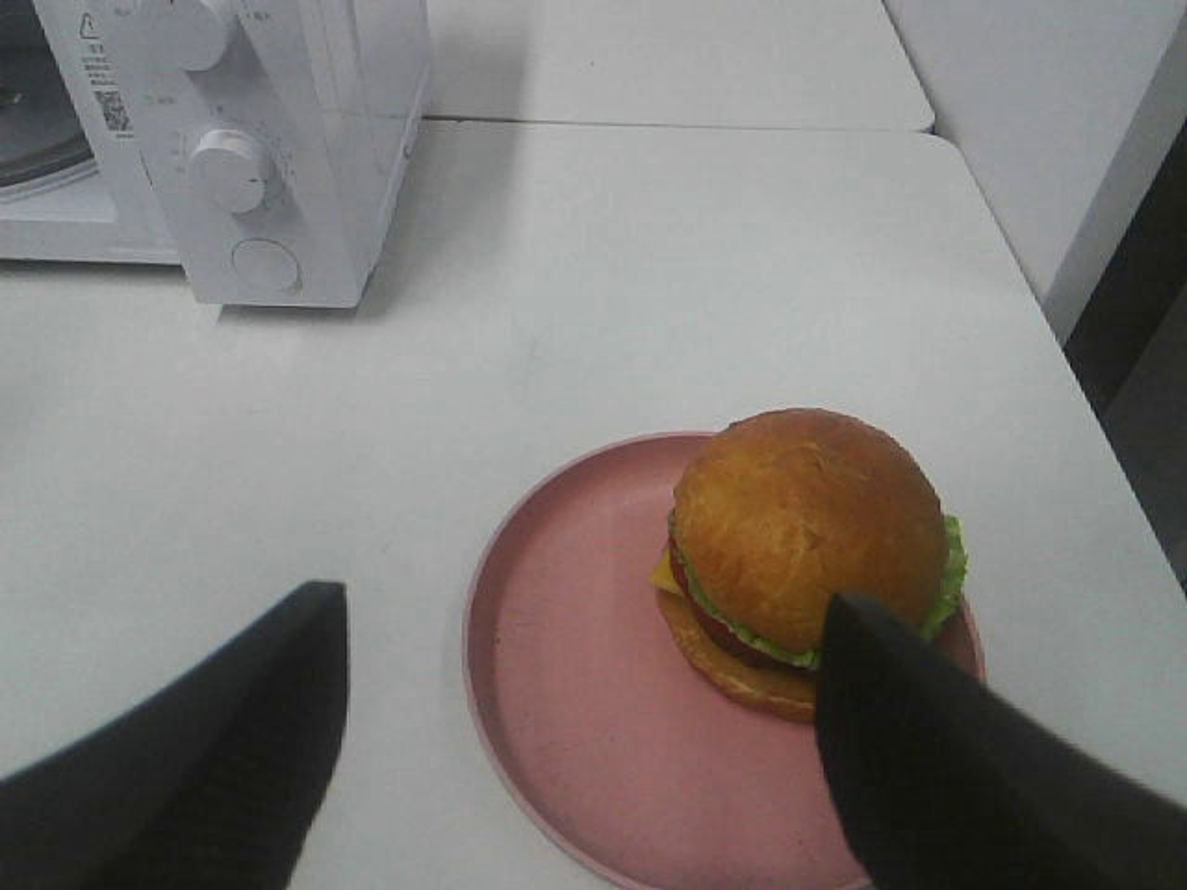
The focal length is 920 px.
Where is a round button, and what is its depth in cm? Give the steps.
Pixel: (266, 264)
Endpoints: (232, 266), (299, 266)
Size in pixels = 299 - 232 = 67 px
Physical size: about 3.6 cm
Distance from the camera = focal length * physical size / size in pixels = 920 * 3.6 / 67 = 49.4 cm
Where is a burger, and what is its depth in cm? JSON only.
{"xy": [802, 508], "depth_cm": 32.3}
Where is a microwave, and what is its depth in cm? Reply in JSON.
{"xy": [229, 139], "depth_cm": 44.2}
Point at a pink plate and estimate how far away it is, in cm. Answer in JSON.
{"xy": [670, 787], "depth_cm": 34.6}
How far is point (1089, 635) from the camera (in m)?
0.399
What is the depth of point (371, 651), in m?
0.388
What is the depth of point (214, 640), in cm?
9.4
